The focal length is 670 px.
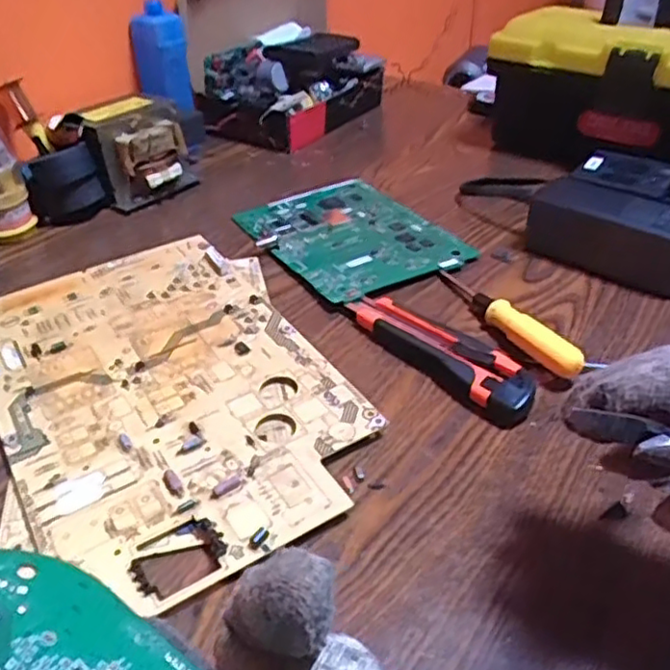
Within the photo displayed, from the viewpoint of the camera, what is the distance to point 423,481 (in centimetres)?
37.6

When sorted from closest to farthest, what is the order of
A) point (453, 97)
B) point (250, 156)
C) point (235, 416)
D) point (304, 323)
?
point (235, 416) → point (304, 323) → point (250, 156) → point (453, 97)

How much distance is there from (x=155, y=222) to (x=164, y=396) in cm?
28.5

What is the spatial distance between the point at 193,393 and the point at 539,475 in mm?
212

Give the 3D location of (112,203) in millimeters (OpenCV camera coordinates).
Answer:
(-214, -126, 648)

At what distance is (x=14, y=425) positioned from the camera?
40.3 centimetres

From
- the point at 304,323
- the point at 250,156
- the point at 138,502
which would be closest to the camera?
the point at 138,502

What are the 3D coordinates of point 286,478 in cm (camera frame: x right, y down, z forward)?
(-2.6, 7.8, 36.6)

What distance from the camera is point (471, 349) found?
1.434ft

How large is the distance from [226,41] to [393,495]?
2.218ft

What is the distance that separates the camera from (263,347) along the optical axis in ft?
1.498

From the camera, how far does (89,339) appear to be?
46.8 centimetres

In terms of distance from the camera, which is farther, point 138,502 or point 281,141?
point 281,141

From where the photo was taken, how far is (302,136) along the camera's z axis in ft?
2.579

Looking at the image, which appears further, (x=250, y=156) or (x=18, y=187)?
(x=250, y=156)

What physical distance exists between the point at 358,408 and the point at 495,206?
0.961 feet

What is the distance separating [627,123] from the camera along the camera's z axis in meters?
0.624

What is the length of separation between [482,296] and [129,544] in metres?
0.295

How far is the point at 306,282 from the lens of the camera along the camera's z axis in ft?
1.747

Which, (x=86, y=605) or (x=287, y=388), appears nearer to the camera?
(x=86, y=605)

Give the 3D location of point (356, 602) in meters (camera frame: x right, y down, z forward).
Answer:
(0.010, 0.127, 0.321)

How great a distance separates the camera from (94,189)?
63.5 centimetres
